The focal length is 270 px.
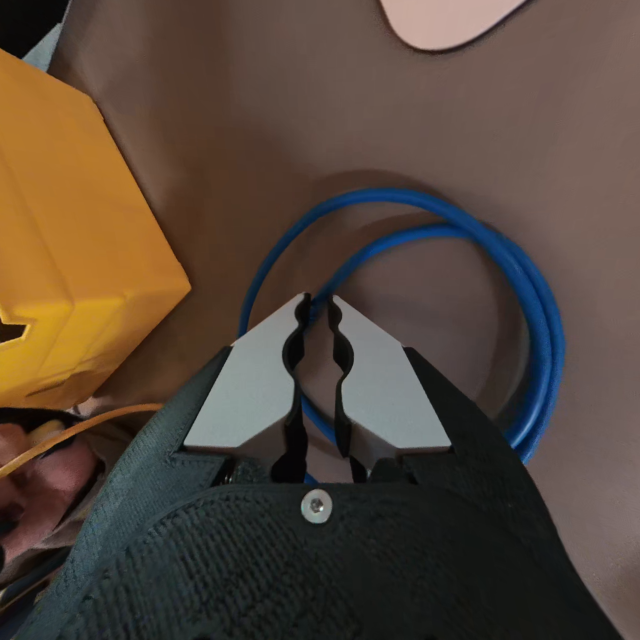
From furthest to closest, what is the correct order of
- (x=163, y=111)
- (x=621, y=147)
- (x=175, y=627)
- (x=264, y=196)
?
(x=163, y=111), (x=264, y=196), (x=621, y=147), (x=175, y=627)

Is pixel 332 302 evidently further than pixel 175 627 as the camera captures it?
Yes

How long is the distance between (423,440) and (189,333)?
20.7 cm

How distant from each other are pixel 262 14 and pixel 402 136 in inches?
4.22

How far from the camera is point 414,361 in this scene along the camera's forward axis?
0.090m

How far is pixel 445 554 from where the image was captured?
0.044 m

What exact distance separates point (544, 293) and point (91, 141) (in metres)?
0.299

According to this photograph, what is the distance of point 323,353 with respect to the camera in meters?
0.166

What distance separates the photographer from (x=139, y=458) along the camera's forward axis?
6.2cm

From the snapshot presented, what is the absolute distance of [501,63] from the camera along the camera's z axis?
0.104 m

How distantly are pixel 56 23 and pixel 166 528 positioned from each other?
404 mm

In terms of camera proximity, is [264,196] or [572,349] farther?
[264,196]

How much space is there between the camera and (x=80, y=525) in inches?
8.74

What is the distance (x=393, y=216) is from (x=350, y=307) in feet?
0.172

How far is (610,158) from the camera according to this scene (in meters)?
0.094

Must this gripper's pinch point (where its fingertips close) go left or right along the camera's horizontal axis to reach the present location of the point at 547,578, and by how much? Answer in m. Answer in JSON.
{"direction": "right", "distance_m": 0.038}

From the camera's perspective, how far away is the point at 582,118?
96 mm

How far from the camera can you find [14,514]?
0.558 ft

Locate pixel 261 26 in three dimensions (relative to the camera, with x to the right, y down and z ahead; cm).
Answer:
(-3.2, -15.9, 14.6)

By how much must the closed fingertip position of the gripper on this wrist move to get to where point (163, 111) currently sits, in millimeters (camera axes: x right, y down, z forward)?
(-111, -135, 38)

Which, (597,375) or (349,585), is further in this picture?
(597,375)

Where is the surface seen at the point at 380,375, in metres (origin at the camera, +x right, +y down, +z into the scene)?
(0.019, 0.017, 0.084)

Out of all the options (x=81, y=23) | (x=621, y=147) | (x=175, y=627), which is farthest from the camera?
(x=81, y=23)

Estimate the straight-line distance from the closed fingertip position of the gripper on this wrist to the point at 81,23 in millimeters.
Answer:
300

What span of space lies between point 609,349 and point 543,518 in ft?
0.296

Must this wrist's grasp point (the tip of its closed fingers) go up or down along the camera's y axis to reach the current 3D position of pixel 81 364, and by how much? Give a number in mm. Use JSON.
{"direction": "down", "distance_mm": 48}

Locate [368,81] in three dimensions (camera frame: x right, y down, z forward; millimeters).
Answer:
(23, -112, 126)
